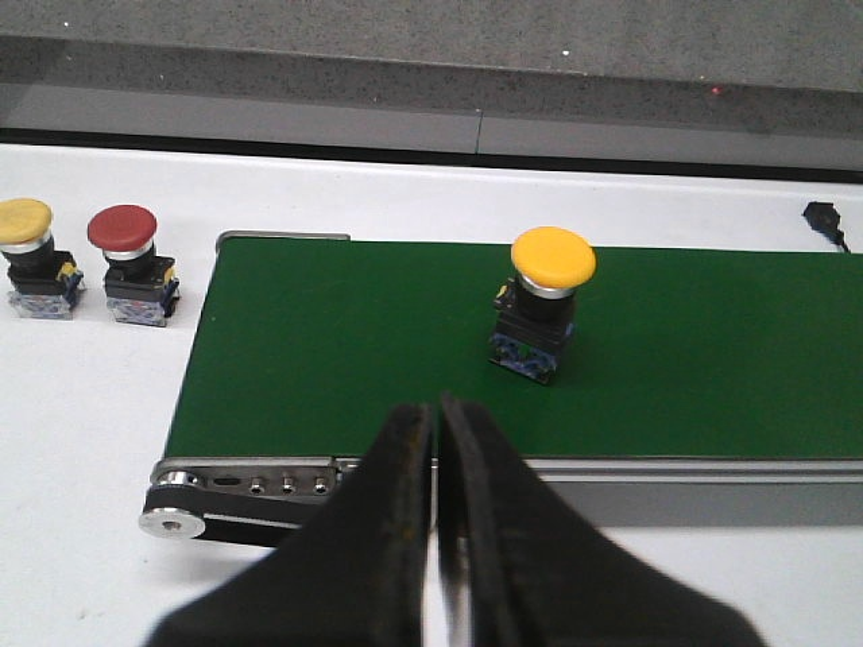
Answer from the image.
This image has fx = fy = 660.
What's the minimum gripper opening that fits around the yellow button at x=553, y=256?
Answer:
Roughly 38 mm.
